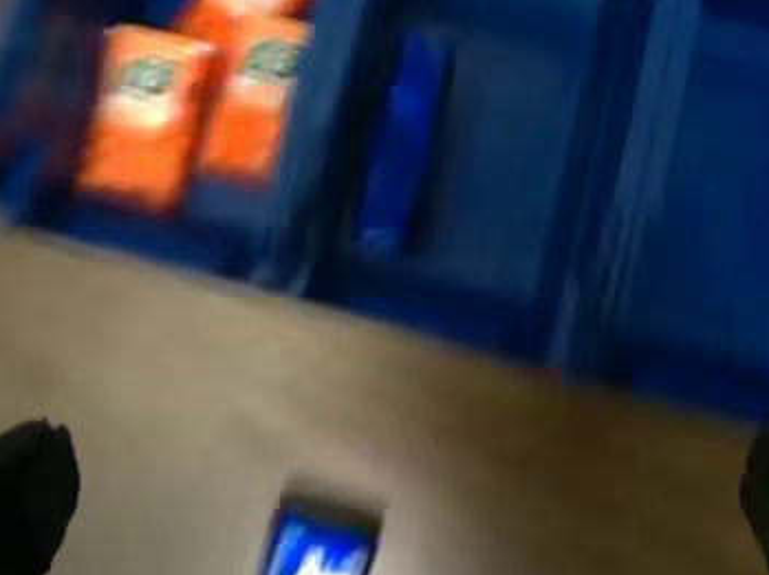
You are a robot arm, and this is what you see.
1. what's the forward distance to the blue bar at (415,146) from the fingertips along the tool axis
Approx. 16.5 cm.
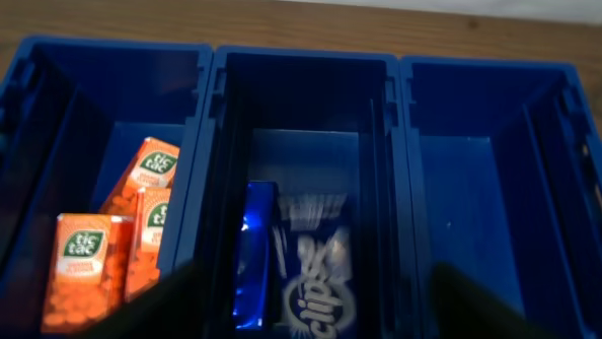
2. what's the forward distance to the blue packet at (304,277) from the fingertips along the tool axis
Approx. 6.0 cm.
